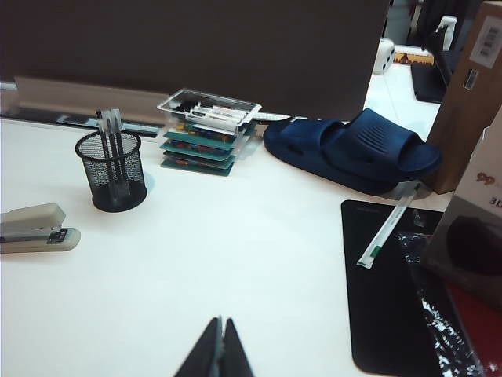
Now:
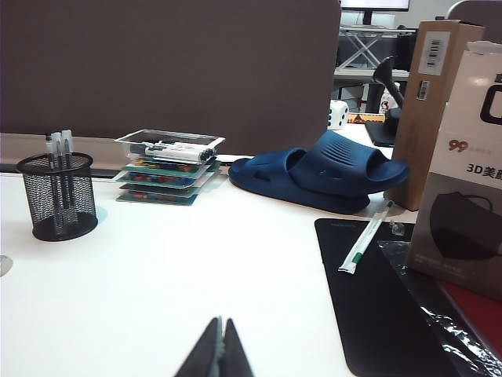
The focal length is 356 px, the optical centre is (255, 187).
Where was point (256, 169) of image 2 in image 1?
[290, 140]
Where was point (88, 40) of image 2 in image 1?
out of view
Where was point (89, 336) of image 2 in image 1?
[148, 313]
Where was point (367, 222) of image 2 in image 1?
[392, 208]
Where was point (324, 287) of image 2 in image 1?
[341, 280]
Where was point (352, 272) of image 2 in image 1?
[369, 267]
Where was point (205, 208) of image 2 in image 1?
[241, 179]
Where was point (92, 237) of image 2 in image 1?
[142, 209]
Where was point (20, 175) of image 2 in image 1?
[72, 129]
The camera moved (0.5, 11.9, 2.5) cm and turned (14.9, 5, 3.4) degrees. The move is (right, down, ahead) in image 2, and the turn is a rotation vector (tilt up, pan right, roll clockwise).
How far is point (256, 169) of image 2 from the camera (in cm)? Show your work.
Match in image 1: (290, 140)
Lens distortion: small
Corrected for the turn = (290, 140) rotated by (-14.9, -5, -3.4) degrees = (259, 232)
Shift in y = 232 - 169 = 63 px
Pixels from centre = 232 - 187 = 45 px
Depth = (focal length * move down - pixels from centre * move ahead) / shift = (356 * 11.9 - 45 * 2.5) / 63 = (4236.4 - 112.5) / 63 = 4123.9 / 63 = 65.5 cm
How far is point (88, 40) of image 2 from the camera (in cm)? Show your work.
Match in image 1: out of view, so can't triangulate
Depth ~ 72.2 cm
